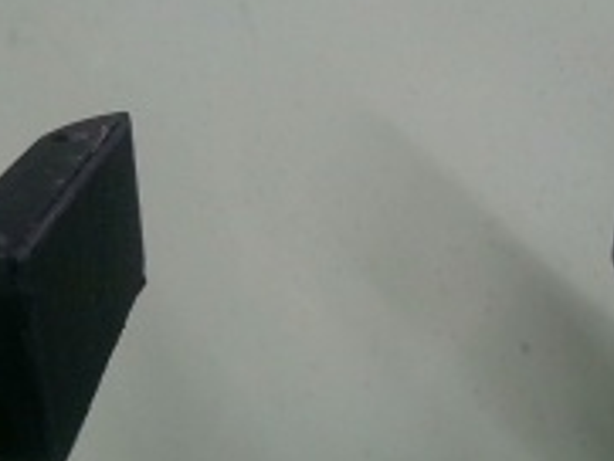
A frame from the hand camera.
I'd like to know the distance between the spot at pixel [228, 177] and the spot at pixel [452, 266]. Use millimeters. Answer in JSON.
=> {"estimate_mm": 57}
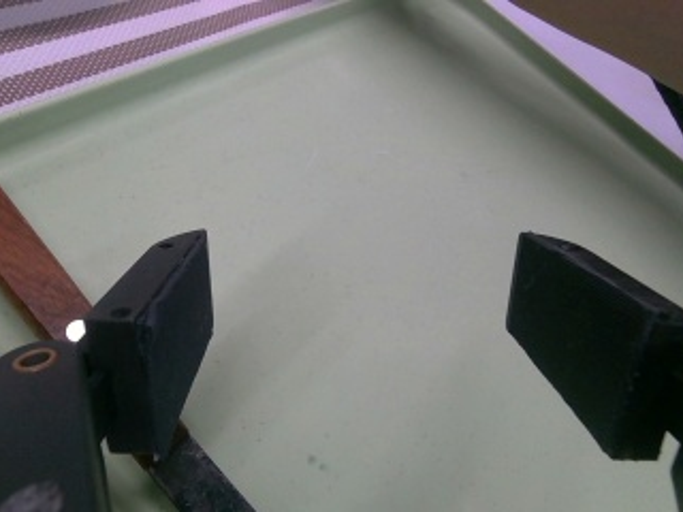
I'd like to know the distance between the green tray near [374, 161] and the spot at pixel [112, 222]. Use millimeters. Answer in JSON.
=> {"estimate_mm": 119}
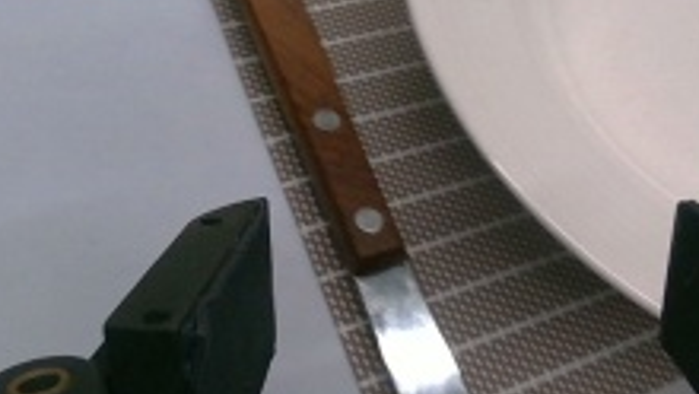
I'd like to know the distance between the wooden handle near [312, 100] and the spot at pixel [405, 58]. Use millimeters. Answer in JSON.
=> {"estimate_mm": 36}
